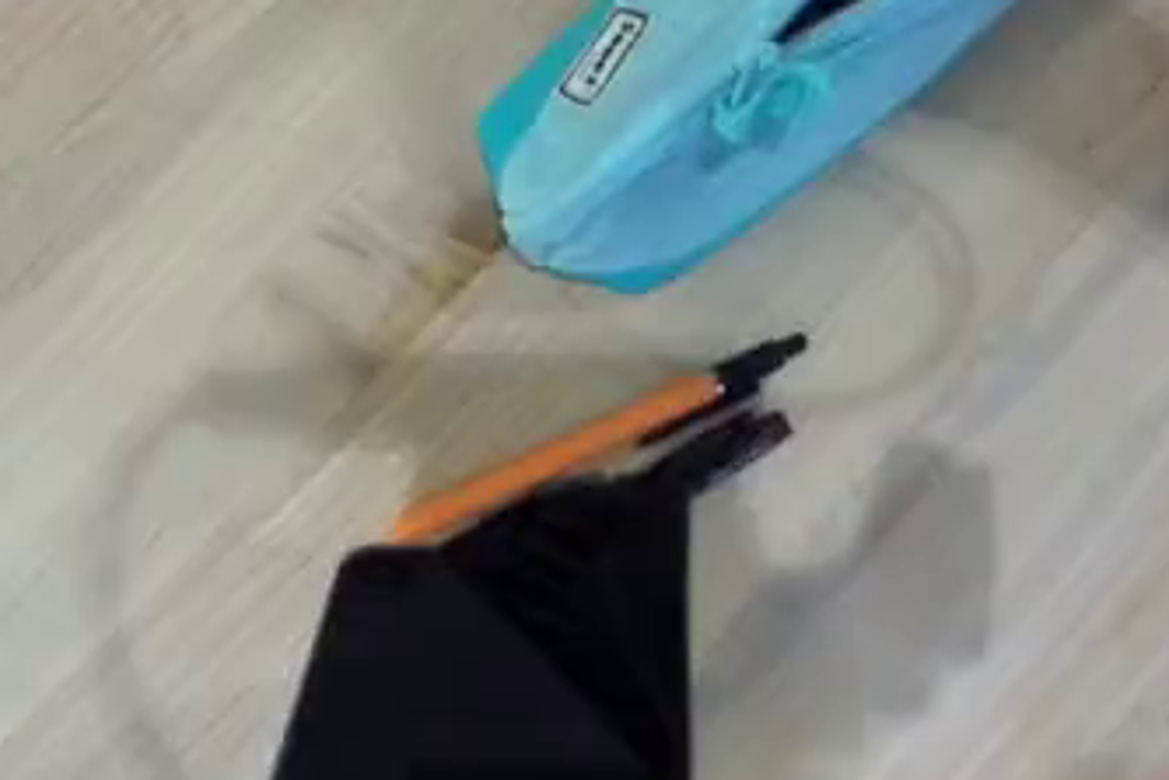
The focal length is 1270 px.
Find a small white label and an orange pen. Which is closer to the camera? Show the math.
Small white label: at (607, 54), depth ≈ 37.3 cm
Orange pen: at (691, 396), depth ≈ 41.1 cm
Compare the depths: 37.3 < 41.1
Answer: small white label
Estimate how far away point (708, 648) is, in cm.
41.6
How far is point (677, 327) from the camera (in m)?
0.420
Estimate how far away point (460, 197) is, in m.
0.411
